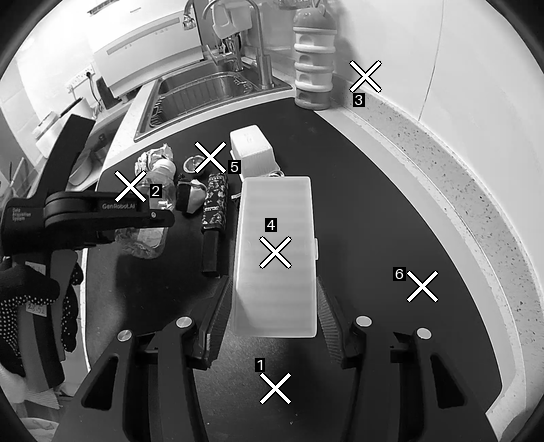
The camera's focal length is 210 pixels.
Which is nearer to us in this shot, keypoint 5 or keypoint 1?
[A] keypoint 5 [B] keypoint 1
B
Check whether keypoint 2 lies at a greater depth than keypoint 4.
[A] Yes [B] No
A
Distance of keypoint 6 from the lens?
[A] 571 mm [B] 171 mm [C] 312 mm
B
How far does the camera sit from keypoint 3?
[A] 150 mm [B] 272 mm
B
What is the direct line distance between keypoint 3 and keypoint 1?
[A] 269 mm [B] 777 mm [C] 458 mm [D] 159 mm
C
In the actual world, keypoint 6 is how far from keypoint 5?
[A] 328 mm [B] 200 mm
A
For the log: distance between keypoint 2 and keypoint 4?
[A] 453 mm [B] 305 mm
B
